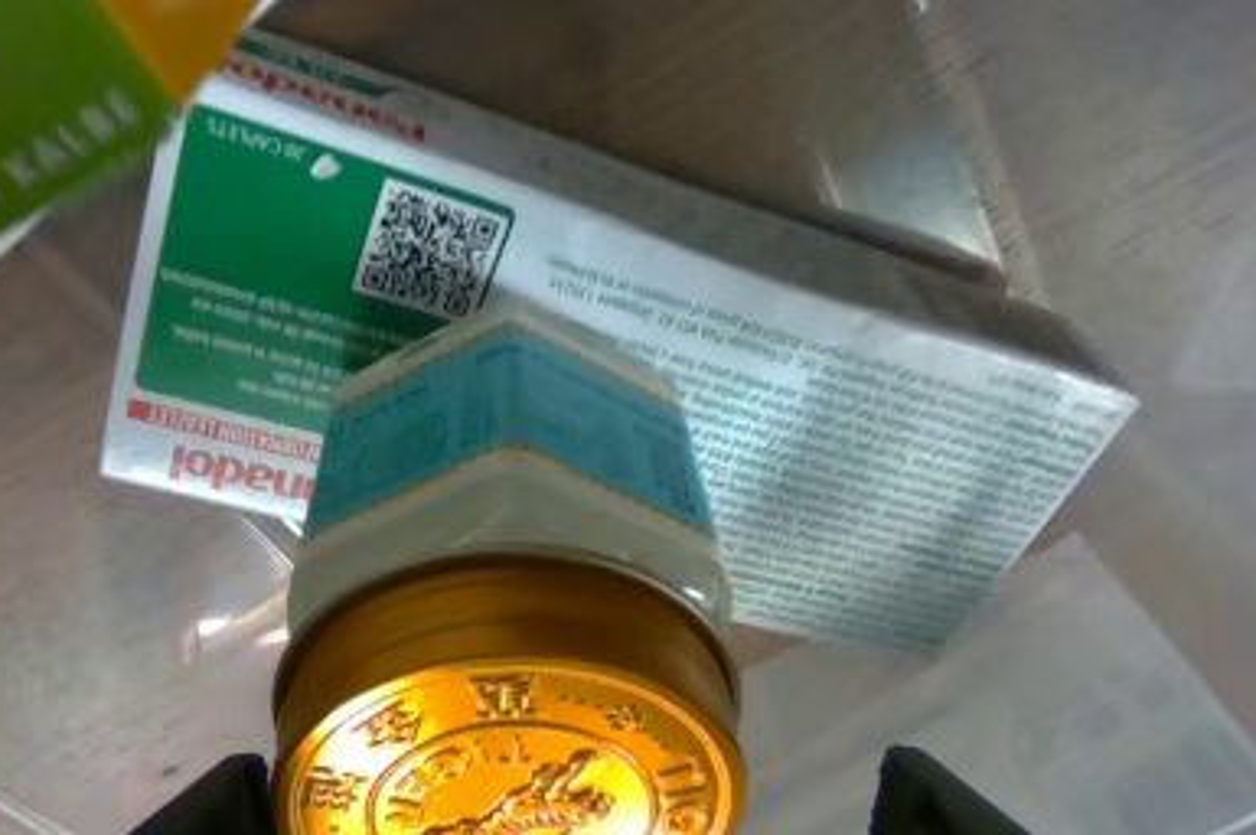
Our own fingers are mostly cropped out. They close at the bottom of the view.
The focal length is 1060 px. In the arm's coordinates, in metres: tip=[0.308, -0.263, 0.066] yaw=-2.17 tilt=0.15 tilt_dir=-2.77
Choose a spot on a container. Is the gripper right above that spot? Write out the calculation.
Container: at (510, 774)
Spot straight below the gripper: (579, 808)
Gap right in the picture: about -0.005 m
Gap up in the picture: about 0.010 m
Picture right, in the arm's axes = (cos(yaw), sin(yaw)) = (cos(-2.17), sin(-2.17)) = (-0.564, -0.826)
Picture up, in the arm's axes = (-sin(yaw), cos(yaw)) = (0.826, -0.564)
Move = gap right * picture right + gap up * picture up = -0.005 * (-0.564, -0.826) + 0.010 * (0.826, -0.564) = (0.011, -0.002) m
Goal = tip + move = (0.308, -0.263) + (0.011, -0.002) = (0.319, -0.265) m
Distance to move = sqrt(0.011^2 + (-0.002)^2) = 0.011 m
Lined up (within 0.02 m)? 0.011 < 0.02, so yes
